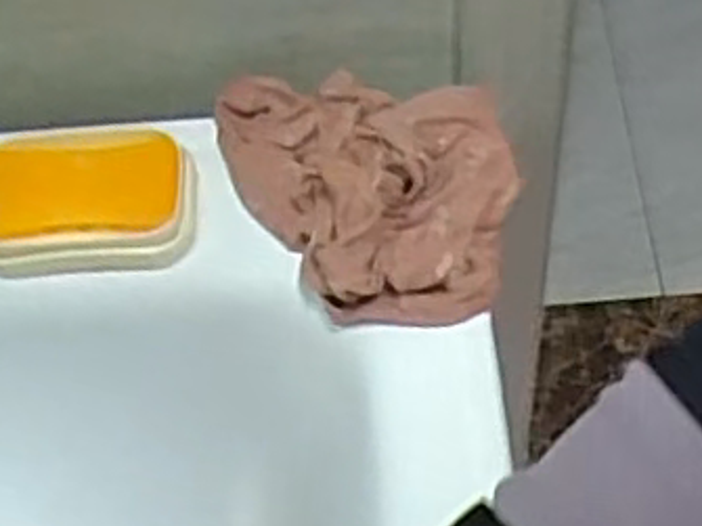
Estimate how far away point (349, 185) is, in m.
0.639
